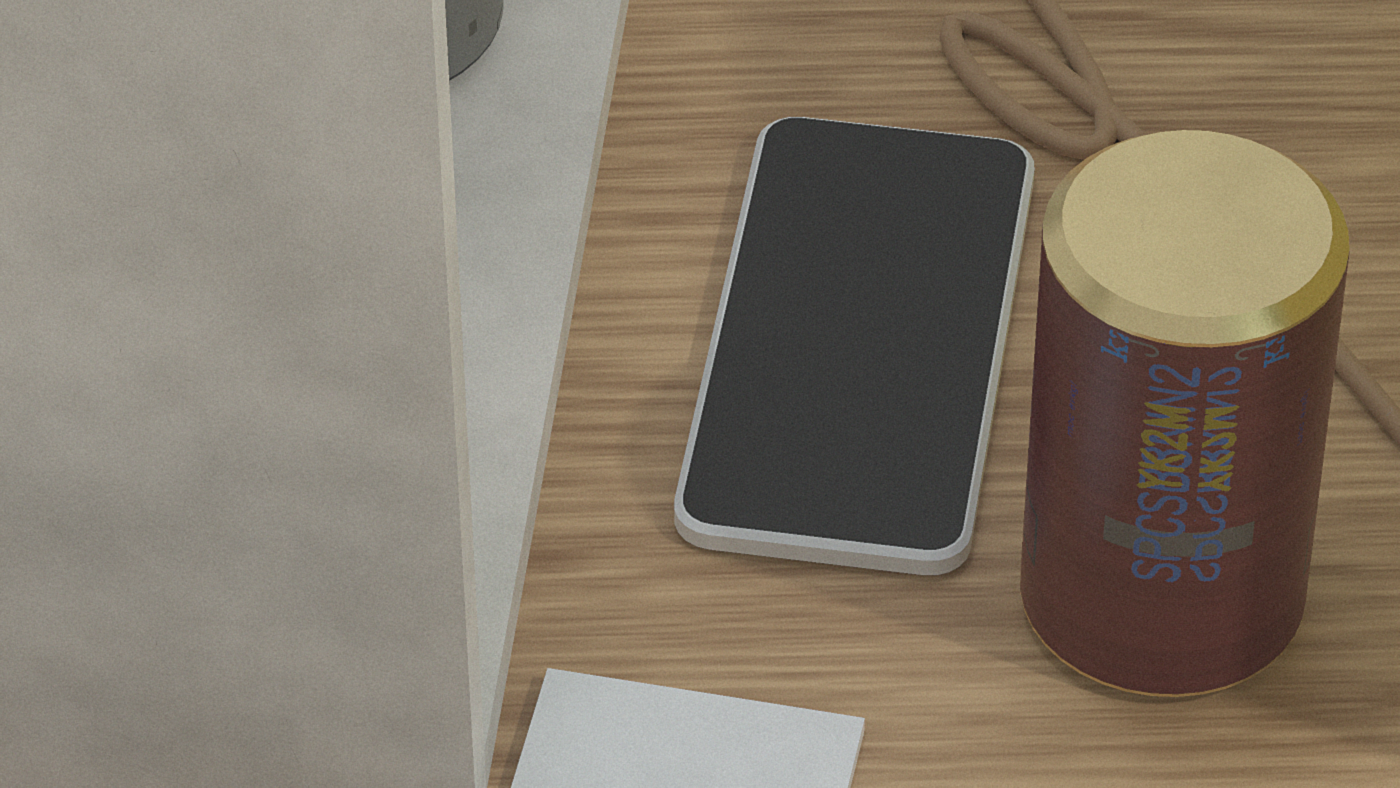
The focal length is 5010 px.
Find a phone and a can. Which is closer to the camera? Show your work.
Phone: at (858, 347), depth ≈ 121.0 cm
Can: at (1179, 409), depth ≈ 107.0 cm
Compare the depths: 107.0 < 121.0
Answer: can
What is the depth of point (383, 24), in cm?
93.9
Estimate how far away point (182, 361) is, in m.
1.01
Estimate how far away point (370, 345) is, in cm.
100.1
